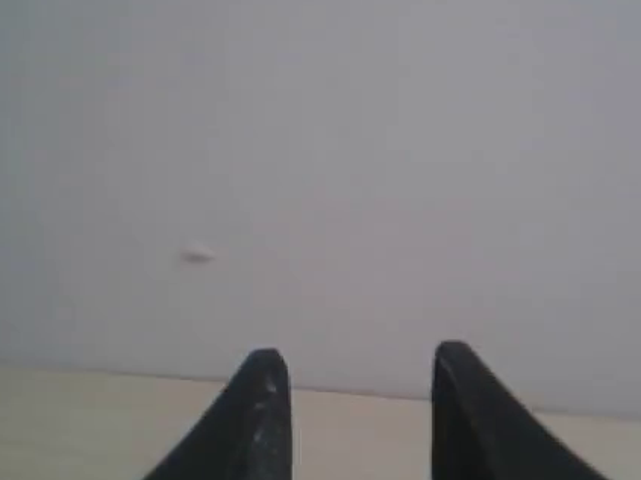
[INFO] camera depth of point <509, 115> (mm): 429
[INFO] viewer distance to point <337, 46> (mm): 454
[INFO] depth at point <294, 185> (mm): 527
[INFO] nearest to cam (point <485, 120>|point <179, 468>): point <179, 468>
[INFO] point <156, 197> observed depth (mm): 594
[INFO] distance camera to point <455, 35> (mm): 419
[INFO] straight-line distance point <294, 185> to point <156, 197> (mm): 130
